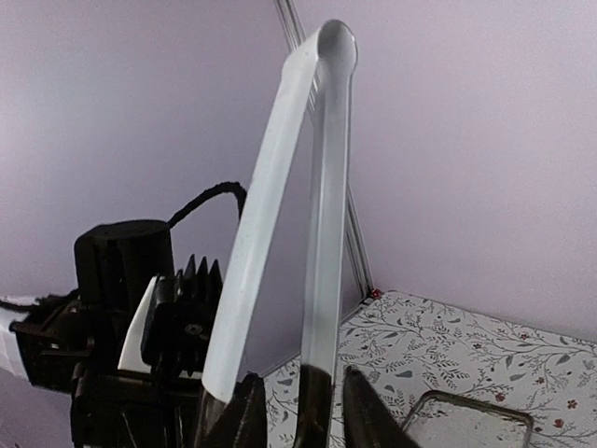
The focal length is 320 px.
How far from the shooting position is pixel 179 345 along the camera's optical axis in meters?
0.121

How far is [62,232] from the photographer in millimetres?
429

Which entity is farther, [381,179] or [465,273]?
[381,179]

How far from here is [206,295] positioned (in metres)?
0.110

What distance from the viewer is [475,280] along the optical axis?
0.555 metres

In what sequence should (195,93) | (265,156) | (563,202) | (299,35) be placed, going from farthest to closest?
(299,35), (195,93), (563,202), (265,156)

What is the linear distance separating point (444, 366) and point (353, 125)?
0.513m

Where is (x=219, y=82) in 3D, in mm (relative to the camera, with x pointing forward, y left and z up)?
(572, 157, 274)

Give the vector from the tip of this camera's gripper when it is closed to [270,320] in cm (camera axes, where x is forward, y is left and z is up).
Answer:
(58.2, 6.4, -16.4)

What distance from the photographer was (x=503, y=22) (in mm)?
332

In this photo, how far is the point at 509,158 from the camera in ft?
1.376

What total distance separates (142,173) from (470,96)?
56.4 cm

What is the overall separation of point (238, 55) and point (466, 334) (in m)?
0.716

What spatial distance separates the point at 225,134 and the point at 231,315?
1.844 ft

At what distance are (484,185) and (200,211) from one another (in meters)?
0.509

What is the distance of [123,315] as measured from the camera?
0.609ft

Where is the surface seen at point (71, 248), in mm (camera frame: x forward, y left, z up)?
(438, 383, -45)

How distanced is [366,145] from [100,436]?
2.151ft

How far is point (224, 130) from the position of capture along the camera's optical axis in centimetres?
58.8

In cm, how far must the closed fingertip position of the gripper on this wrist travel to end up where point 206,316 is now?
4.4

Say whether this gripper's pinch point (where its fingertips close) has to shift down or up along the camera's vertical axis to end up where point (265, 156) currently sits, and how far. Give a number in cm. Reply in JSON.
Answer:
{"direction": "up", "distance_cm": 7.0}

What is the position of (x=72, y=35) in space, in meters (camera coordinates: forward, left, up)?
(0.395, 0.403, 0.331)

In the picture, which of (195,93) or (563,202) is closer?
(563,202)

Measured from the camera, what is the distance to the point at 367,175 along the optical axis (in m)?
0.688

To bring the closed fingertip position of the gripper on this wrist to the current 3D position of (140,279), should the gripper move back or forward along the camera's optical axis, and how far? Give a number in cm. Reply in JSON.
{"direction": "forward", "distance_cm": 9.1}

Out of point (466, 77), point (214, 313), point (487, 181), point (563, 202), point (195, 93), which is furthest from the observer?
point (195, 93)

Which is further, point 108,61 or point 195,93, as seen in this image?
point 195,93
